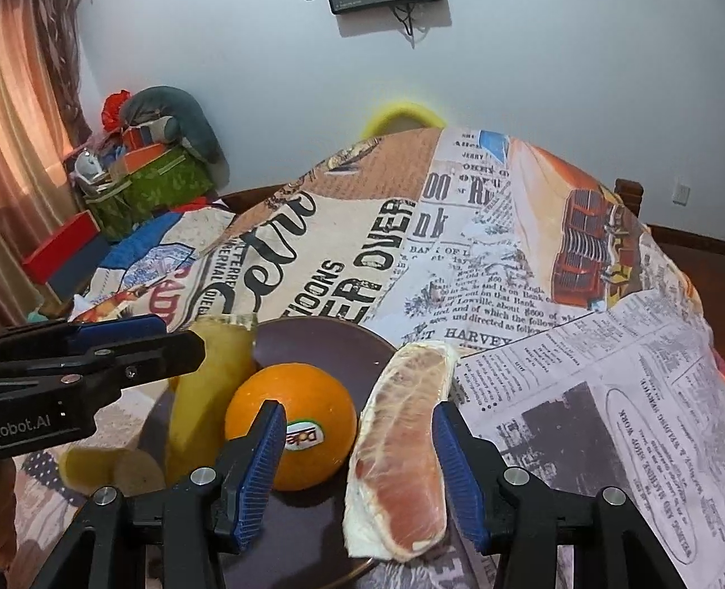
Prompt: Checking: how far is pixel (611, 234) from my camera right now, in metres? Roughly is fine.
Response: Approximately 0.33 metres.

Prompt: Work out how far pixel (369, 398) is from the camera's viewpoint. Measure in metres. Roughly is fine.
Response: Approximately 0.18 metres.

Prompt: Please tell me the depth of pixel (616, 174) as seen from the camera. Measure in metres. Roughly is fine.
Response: Approximately 1.09 metres.

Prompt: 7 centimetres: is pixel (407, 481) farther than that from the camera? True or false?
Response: True.

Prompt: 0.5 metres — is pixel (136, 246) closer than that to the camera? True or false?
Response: False.

